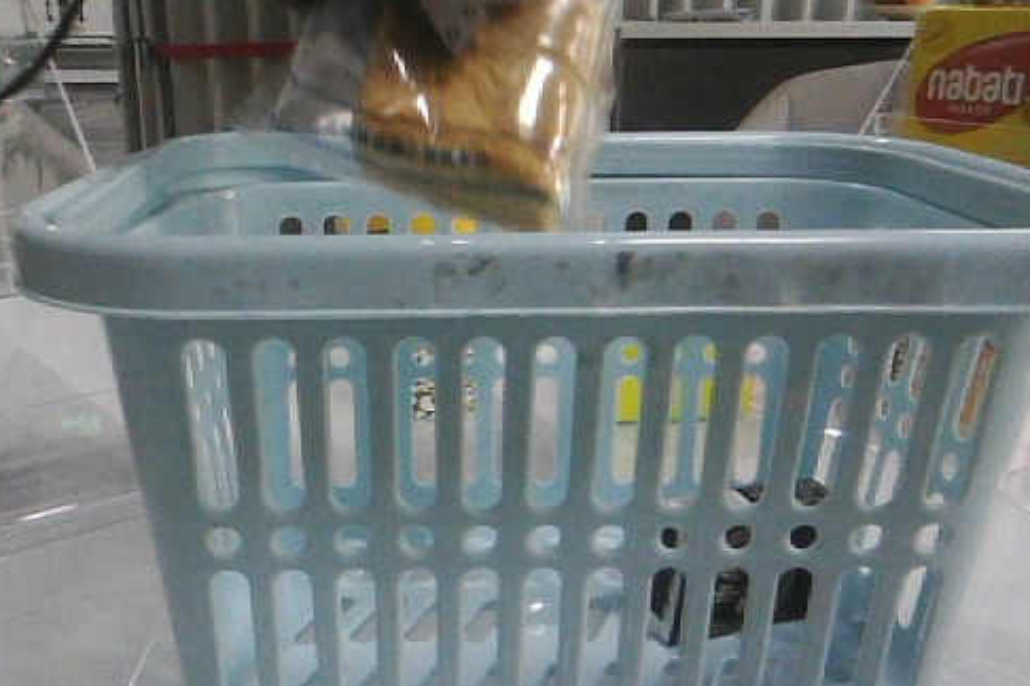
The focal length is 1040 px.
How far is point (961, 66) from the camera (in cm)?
62.2
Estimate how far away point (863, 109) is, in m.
1.66
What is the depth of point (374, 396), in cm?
28.9
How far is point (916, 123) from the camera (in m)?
0.65
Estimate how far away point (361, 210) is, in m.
0.46
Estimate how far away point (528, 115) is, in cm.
33.8
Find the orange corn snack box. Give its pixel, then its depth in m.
(973, 401), 0.293 m
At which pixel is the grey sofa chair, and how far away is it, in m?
(846, 98), 1.625 m
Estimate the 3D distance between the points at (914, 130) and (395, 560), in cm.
51.8
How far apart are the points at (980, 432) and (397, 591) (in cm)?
17.5
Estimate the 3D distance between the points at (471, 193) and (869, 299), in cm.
23.6
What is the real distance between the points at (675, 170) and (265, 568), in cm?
26.5
